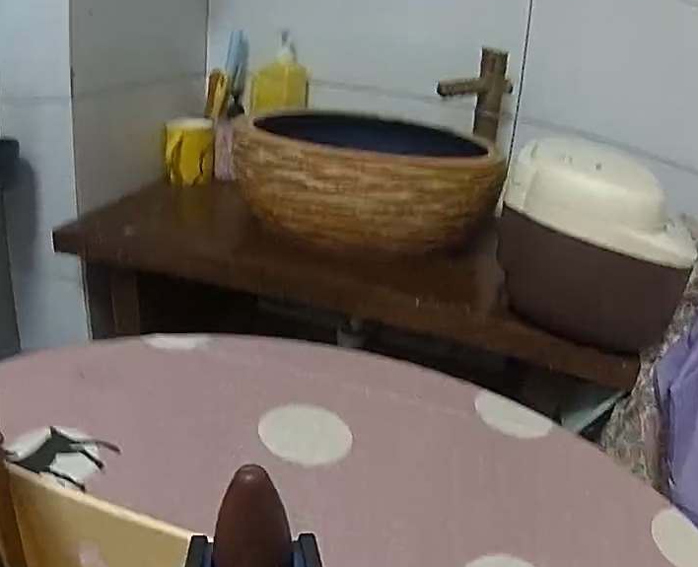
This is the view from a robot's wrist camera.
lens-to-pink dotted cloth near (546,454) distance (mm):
460
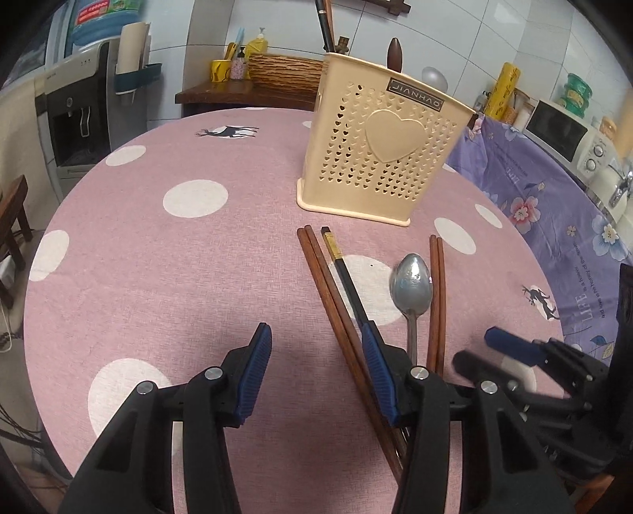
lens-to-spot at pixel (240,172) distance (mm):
266
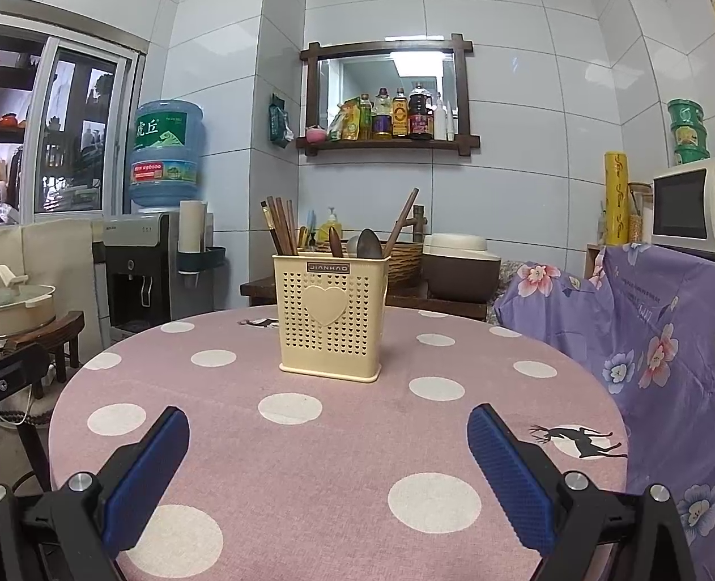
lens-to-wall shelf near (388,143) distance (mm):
1312
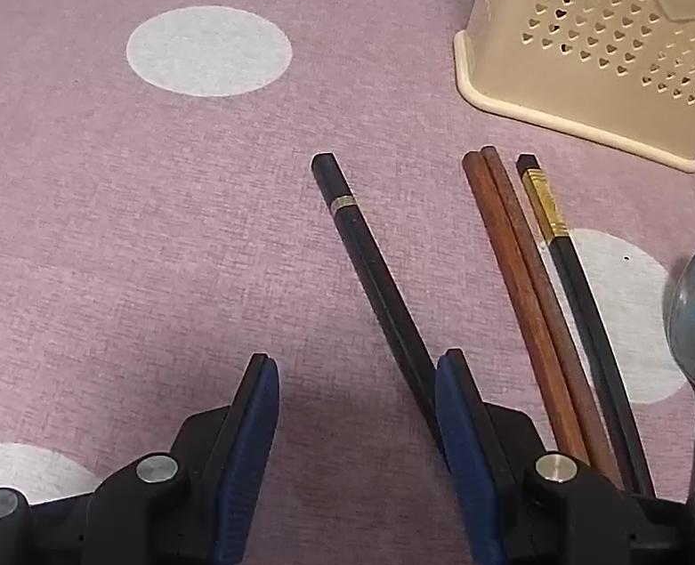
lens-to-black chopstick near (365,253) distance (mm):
160
